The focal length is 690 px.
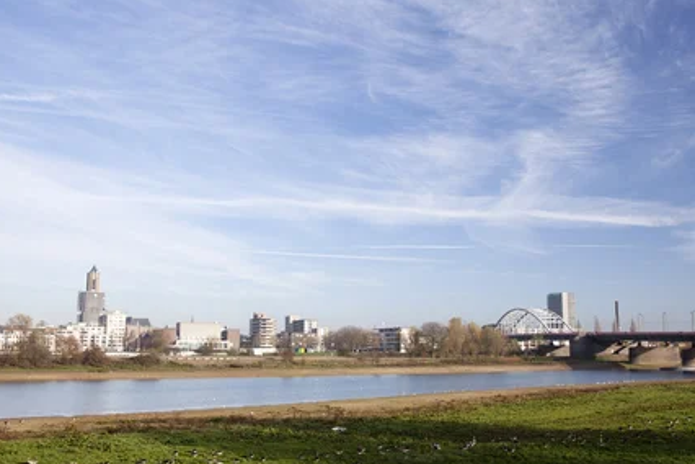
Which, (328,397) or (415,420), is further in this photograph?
(328,397)

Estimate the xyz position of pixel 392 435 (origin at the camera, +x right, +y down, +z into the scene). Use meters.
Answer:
(1.87, 8.47, 28.82)

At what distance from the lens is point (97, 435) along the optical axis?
1109 inches

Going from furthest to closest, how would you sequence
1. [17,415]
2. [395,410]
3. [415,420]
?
[17,415]
[395,410]
[415,420]

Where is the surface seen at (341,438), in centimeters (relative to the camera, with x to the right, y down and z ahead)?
(-23, 832, 2788)

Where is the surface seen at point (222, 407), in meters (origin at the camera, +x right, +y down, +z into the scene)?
(-10.10, 14.27, 56.25)

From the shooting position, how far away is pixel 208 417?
39.3 meters

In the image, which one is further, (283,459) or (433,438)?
(433,438)

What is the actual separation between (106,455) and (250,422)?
1264cm

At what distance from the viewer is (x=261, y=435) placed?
28.7 metres

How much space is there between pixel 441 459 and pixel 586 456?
4.82 meters

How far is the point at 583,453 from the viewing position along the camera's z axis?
77.1 feet

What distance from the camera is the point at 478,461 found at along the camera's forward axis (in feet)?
74.5

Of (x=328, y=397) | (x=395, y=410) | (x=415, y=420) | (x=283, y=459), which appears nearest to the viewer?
(x=283, y=459)

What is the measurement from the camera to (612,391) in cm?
5398

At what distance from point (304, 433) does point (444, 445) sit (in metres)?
6.49

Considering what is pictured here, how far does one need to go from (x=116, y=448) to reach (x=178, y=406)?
124 ft

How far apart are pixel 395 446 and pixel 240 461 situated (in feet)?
20.0

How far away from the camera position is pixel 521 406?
42350mm

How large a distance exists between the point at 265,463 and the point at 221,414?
2387 centimetres

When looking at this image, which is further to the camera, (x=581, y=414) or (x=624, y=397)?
(x=624, y=397)

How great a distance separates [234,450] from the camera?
24.6 m

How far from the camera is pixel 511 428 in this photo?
100 feet
